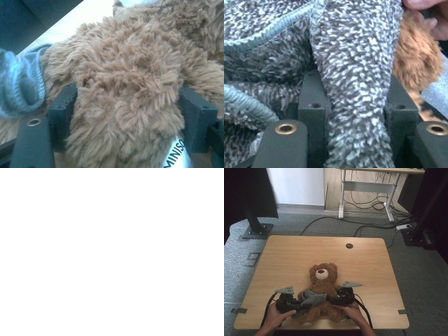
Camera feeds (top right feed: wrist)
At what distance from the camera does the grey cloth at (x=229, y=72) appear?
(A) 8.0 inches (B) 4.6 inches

B

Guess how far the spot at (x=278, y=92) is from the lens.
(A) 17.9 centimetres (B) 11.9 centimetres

B

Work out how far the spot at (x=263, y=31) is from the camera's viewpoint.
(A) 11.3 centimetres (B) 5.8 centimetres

A

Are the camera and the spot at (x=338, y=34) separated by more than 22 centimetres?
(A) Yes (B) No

B

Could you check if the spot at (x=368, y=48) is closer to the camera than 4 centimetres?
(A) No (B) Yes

A

